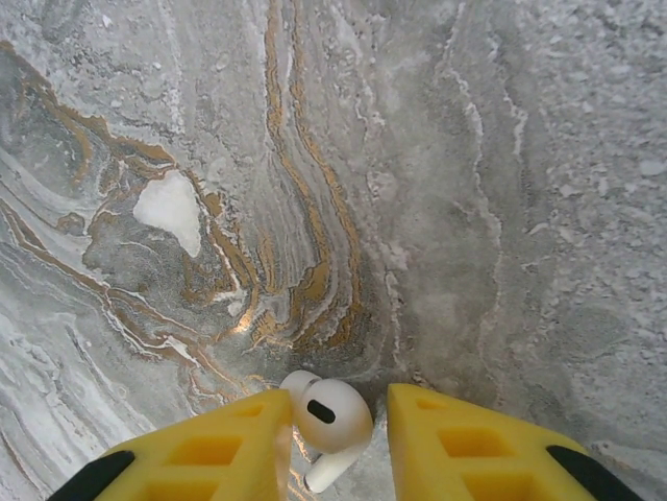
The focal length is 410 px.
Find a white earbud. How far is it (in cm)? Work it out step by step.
Position in the image: (331, 414)
Opposite edges: (301, 433), (370, 415)
Apparent size = sqrt((370 - 301)^2 + (433 - 415)^2) = 71 px
Real size: about 1.6 cm
Depth = focal length * real size / apparent size = 410 * 1.6 / 71 = 9.2 cm
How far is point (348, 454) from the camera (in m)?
0.089
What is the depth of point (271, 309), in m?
0.099
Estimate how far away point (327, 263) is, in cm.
9.3
